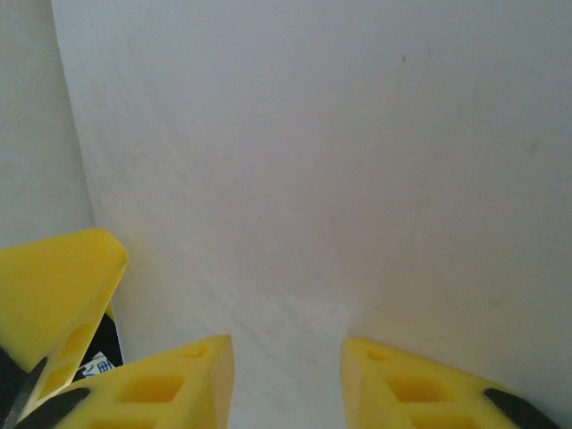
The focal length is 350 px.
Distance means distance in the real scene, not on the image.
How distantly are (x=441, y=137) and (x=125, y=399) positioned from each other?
7.4cm

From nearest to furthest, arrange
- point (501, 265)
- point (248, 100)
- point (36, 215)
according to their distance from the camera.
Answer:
1. point (501, 265)
2. point (248, 100)
3. point (36, 215)

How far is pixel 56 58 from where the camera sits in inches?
12.27

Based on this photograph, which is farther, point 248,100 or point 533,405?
point 248,100

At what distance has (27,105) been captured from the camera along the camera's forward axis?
31.3cm

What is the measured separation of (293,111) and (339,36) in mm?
22

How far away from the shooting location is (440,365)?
7.3 cm

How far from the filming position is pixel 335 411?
0.11m

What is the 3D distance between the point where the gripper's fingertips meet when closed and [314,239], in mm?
31

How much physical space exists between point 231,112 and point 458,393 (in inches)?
3.74

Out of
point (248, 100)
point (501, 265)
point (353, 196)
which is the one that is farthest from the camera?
point (248, 100)

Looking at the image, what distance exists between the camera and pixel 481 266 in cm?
6.2

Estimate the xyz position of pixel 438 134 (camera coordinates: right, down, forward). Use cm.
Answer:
(2.7, -1.4, 6.1)

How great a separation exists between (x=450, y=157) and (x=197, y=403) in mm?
62

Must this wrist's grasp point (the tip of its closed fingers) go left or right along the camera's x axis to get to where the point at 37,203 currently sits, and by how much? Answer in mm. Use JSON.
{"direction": "left", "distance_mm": 249}

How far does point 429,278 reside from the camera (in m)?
0.07

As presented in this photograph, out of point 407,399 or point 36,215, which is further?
point 36,215

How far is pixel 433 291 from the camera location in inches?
2.80

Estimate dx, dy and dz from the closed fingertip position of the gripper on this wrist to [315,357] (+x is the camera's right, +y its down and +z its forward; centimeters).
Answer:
(0.9, 1.0, 2.2)

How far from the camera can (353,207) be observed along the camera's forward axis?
0.271 feet

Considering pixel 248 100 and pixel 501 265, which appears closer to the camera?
pixel 501 265

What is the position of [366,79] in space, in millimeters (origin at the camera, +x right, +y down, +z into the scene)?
(16, -27, 70)

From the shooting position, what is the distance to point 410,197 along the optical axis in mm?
69

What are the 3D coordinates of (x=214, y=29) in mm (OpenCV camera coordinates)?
(-21, -57, 105)

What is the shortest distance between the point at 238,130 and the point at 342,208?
0.153 ft

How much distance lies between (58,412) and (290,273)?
0.07 meters

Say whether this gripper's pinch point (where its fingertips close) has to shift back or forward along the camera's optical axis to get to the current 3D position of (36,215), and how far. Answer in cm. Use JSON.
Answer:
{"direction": "forward", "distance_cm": 25.8}
